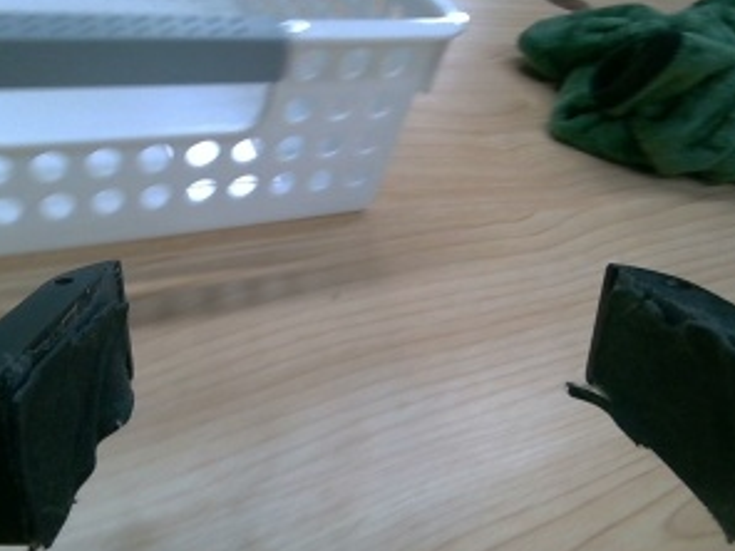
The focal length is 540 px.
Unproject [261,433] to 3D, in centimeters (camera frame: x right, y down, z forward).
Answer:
(-3.0, 4.4, 14.8)

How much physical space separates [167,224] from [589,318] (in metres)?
0.161

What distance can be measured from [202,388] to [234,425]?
0.015m

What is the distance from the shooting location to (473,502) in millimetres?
151

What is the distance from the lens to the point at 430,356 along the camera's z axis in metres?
0.183

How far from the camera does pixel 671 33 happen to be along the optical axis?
0.896 feet

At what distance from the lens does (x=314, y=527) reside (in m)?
0.135

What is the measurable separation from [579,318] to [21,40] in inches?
7.85

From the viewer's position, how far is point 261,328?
0.564ft

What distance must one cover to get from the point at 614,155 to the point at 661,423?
0.833ft

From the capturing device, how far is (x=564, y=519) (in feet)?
0.509

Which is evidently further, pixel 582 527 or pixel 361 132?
pixel 361 132

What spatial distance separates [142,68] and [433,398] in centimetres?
12.5

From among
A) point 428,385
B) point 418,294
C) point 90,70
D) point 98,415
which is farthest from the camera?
point 418,294

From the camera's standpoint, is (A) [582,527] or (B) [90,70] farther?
(A) [582,527]

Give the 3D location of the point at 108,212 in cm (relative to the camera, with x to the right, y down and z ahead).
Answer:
(-8.4, -2.1, 16.7)

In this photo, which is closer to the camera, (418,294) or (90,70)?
(90,70)

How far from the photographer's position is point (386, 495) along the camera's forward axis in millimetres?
146

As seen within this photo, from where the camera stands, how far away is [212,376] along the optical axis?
155 millimetres

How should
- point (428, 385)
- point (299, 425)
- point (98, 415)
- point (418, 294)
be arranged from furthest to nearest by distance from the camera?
point (418, 294) → point (428, 385) → point (299, 425) → point (98, 415)

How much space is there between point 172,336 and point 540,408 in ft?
0.391

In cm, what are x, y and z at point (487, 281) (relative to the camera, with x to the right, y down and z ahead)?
(4.6, 0.2, 21.6)

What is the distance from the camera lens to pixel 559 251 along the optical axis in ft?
0.793
